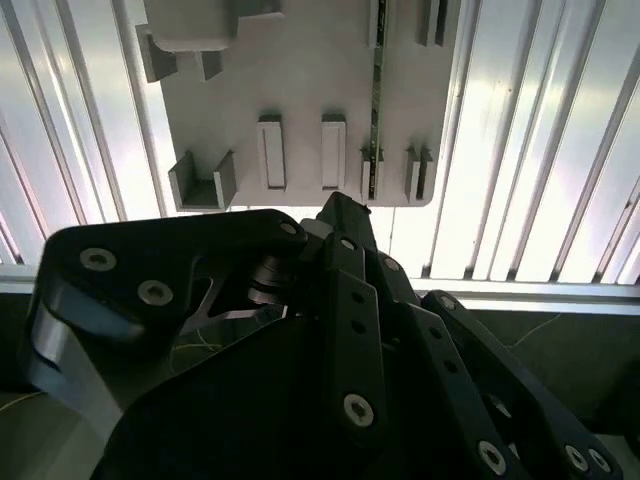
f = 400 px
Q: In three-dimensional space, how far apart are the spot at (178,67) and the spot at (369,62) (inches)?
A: about 5.3 inches
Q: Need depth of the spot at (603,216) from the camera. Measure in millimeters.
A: about 332 millimeters
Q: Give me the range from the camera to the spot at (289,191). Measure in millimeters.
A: about 323 millimeters
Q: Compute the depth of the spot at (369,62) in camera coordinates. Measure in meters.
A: about 0.271 meters
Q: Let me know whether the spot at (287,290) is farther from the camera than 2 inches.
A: yes
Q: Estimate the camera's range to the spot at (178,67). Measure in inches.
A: about 10.9 inches
